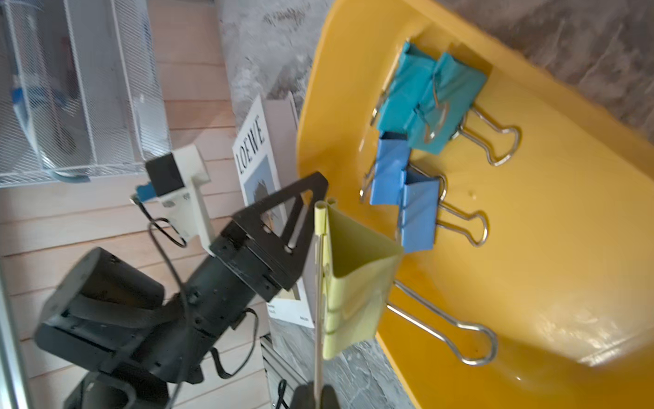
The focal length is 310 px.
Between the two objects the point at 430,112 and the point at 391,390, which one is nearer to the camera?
the point at 430,112

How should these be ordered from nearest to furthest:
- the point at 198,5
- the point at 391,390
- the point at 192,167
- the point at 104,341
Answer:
the point at 104,341, the point at 192,167, the point at 391,390, the point at 198,5

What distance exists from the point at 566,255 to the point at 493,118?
8.0cm

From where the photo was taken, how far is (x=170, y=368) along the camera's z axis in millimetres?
244

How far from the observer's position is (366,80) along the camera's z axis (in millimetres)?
252

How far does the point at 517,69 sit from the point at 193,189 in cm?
23.3

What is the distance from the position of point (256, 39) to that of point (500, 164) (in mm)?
406

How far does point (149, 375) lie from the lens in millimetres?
240

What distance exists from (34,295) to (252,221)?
57.0 centimetres

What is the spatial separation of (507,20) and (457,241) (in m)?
0.124

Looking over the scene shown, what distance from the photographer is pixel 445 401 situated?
0.183 metres

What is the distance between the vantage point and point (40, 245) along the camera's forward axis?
538 mm

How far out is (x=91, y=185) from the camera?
1.908 feet

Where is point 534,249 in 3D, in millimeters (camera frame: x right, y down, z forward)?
(116, 24, 178)

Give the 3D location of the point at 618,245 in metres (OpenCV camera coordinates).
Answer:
(0.134, 0.018, 0.147)

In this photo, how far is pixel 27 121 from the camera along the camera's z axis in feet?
1.492

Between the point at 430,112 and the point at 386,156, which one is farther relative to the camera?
the point at 386,156

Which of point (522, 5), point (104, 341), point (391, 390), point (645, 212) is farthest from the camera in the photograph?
point (391, 390)

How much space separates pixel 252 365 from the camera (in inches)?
28.58

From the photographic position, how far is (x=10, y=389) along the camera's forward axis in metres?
0.490

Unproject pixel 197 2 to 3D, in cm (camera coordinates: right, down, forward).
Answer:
(-28.2, -40.5, 68.8)

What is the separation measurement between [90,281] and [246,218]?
4.33 inches
